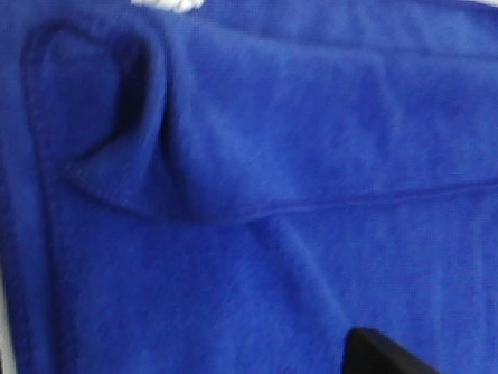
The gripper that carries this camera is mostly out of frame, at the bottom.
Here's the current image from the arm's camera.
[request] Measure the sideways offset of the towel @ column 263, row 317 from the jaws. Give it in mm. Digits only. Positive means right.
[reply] 37
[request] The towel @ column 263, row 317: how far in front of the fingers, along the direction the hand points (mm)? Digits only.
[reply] 84
